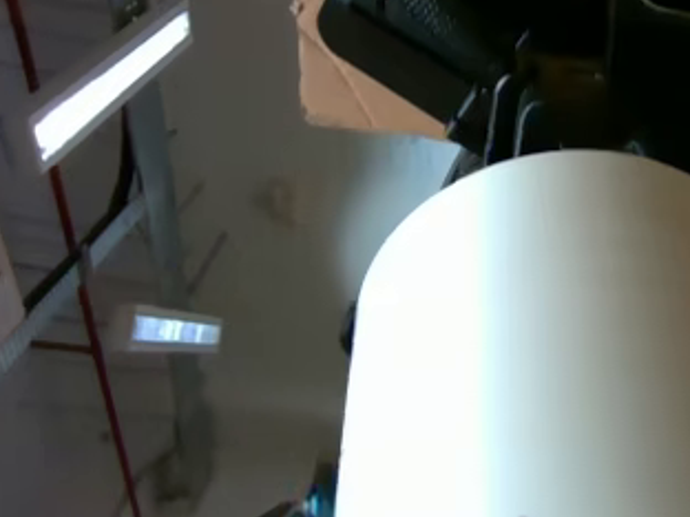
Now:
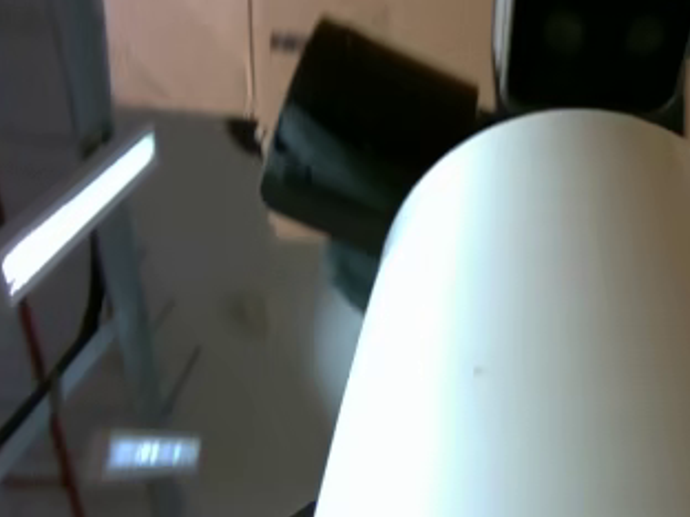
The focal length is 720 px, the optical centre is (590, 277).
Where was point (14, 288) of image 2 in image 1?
[46, 154]
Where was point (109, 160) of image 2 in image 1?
[144, 32]
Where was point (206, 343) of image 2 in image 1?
[232, 229]
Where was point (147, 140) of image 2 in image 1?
[182, 15]
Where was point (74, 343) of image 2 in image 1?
[103, 216]
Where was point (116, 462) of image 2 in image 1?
[140, 336]
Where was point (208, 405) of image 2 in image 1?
[233, 290]
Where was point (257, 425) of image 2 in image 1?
[277, 314]
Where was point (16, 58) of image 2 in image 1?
out of view
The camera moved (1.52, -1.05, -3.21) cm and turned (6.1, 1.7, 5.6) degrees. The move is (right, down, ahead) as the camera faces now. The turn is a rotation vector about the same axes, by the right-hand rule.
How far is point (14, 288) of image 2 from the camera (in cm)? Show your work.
In image 1: (46, 154)
Lens distortion: too large to triangulate
Estimated depth ≈ 251.4 cm
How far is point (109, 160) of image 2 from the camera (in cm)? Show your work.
In image 1: (144, 32)
Lens distortion: small
Without the rotation = (144, 32) rotated by (-6.1, -1.7, -5.6) degrees = (108, 156)
Parallax in y = 156 − 160 = -4 px, too small to triangulate
Estimated depth ≈ 310.5 cm
